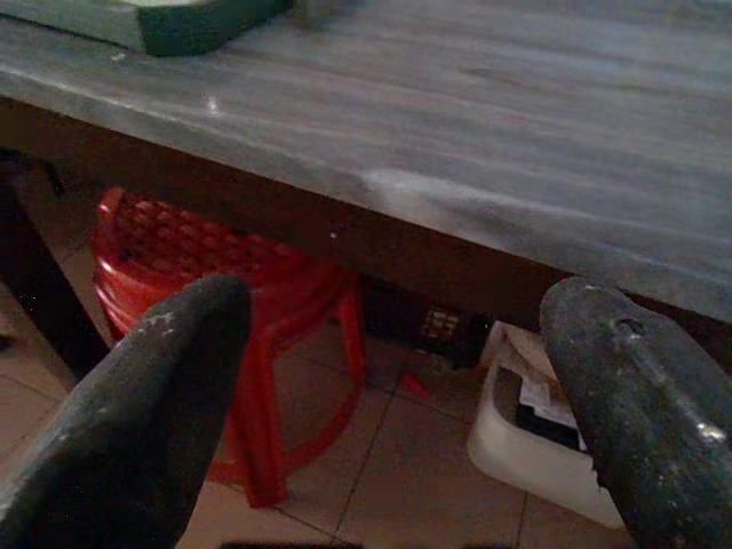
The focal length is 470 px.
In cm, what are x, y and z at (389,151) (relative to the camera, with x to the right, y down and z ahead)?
(0.7, -4.6, 17.6)

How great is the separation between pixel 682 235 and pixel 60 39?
276mm

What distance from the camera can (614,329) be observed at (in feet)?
0.252

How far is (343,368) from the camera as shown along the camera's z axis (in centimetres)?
89.2

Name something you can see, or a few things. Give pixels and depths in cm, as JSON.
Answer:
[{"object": "red stool", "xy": [263, 287], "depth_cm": 44.8}]

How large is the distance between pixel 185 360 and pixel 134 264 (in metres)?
0.437

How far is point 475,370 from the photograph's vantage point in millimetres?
916

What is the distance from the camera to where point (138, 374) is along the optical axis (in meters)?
0.063

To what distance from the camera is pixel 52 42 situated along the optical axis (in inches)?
8.54

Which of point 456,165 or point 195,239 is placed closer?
point 456,165

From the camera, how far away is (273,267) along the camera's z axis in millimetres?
465

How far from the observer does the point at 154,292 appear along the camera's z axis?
43.8 cm

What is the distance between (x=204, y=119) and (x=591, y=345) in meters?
0.169

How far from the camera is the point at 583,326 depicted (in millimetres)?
86

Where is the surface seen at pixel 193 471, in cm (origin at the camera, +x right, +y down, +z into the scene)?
(-2.7, 3.0, 7.1)

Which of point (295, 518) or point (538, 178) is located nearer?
point (538, 178)

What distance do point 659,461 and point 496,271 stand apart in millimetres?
125

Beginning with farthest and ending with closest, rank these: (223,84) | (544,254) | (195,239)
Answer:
(195,239) → (223,84) → (544,254)
